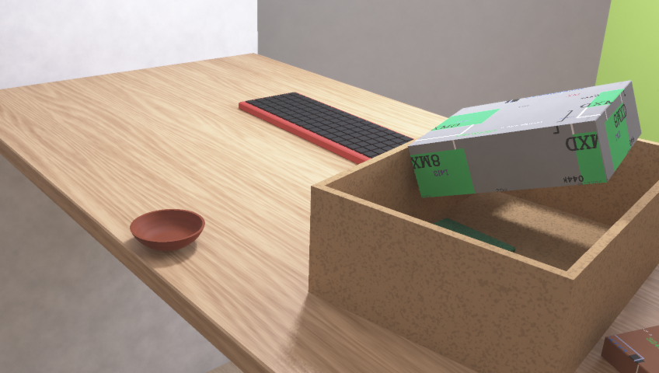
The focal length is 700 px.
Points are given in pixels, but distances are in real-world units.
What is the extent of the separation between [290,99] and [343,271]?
672mm

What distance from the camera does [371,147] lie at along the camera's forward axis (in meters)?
1.080

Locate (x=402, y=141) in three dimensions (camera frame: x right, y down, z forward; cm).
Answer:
(11.6, -7.1, 110.9)

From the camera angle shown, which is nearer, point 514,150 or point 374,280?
point 374,280

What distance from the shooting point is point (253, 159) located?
1.061 m

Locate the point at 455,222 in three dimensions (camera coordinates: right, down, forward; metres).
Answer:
(0.143, 0.041, 0.798)

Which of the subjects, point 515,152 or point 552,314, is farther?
point 515,152

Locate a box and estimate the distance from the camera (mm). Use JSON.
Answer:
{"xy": [529, 142], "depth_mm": 703}

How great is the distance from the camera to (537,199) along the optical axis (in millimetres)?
940

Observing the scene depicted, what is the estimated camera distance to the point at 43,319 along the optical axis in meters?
1.576

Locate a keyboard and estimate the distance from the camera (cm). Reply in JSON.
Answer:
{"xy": [326, 126], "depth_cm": 116.5}

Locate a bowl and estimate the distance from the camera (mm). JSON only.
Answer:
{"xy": [167, 228], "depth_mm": 831}

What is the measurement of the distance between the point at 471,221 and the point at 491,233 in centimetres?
3.8

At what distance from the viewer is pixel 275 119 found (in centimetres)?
120.4

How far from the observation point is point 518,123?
73.6 centimetres

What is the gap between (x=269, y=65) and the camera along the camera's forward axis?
160.1 centimetres

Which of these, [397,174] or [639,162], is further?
[639,162]

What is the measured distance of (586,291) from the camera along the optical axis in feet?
1.877

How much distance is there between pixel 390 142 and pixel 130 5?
704mm

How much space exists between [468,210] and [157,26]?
911mm
